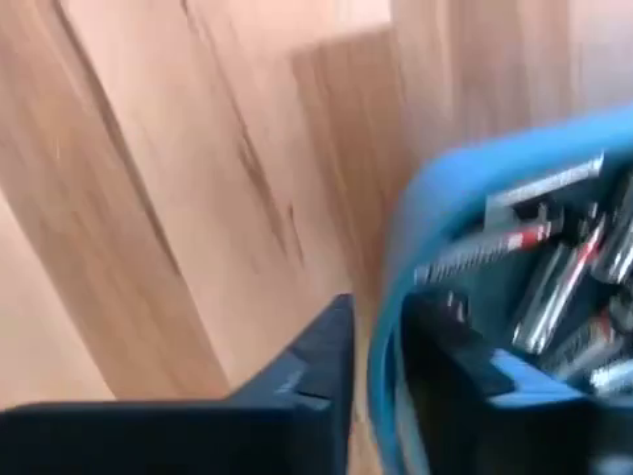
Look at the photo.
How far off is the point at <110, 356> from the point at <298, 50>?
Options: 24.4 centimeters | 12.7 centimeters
12.7 centimeters
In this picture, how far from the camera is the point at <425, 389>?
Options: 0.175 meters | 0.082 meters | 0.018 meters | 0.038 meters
0.082 meters
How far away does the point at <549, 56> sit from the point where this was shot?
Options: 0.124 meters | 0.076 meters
0.124 meters
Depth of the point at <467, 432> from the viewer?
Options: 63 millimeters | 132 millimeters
63 millimeters
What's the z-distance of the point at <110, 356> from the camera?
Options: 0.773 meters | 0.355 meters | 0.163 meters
0.163 meters
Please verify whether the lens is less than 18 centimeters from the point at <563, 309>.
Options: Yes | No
Yes
